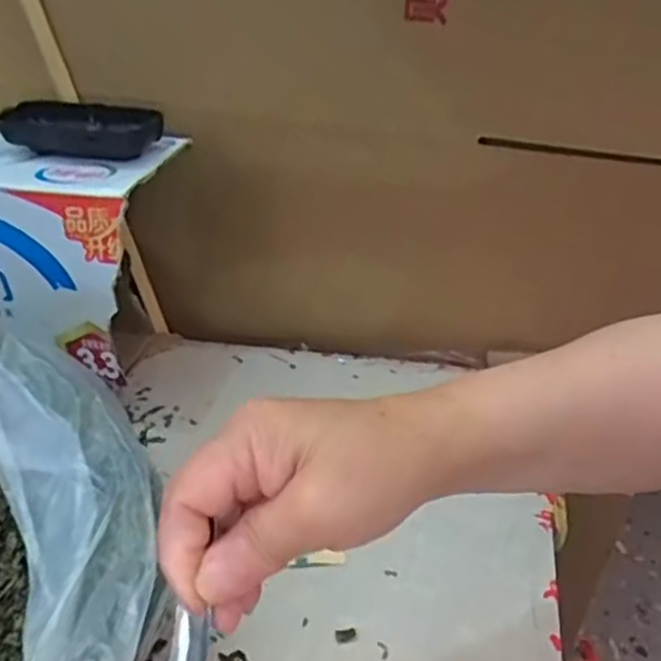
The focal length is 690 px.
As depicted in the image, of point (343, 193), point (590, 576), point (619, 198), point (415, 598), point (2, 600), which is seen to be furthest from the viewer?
point (590, 576)

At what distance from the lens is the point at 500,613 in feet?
1.369

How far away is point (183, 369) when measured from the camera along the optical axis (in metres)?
0.631

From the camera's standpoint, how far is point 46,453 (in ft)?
1.220

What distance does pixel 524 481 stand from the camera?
12.20 inches

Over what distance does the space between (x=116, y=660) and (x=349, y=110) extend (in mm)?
388

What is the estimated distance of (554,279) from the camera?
57.5 cm

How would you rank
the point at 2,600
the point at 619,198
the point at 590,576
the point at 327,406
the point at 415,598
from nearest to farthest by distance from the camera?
the point at 327,406
the point at 2,600
the point at 415,598
the point at 619,198
the point at 590,576

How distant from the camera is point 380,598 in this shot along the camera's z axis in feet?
1.381

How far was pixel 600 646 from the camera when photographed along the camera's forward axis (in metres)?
1.053

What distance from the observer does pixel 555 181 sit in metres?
0.502

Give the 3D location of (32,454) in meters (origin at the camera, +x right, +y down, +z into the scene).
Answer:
(-0.158, 0.066, 0.372)

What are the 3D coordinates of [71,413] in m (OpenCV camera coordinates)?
(-0.139, 0.044, 0.377)

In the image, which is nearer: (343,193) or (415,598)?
(415,598)

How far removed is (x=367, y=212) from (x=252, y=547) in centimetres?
38.8

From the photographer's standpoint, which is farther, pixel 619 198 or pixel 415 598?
pixel 619 198

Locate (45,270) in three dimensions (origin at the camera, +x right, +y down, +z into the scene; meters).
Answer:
(-0.204, -0.043, 0.506)

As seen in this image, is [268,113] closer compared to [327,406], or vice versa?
[327,406]

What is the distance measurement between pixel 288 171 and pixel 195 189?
0.328 ft

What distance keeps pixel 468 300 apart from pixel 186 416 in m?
0.266

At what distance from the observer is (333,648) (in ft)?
1.309

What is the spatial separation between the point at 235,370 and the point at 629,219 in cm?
35.3

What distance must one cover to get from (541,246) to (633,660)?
0.814 meters
